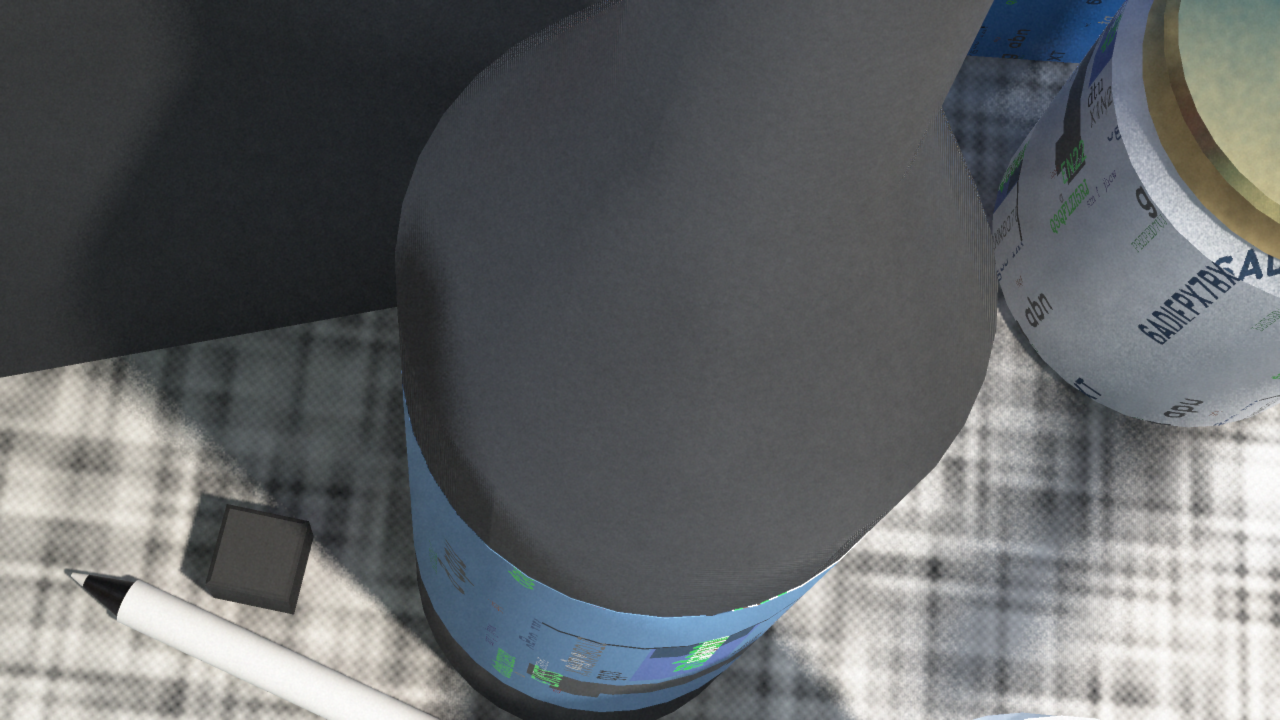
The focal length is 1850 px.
Tell me how far into the scene the block seen at x=260, y=559 sits, measured from the camera.
15.1 inches
The block seen at x=260, y=559 width?
0.7 inches
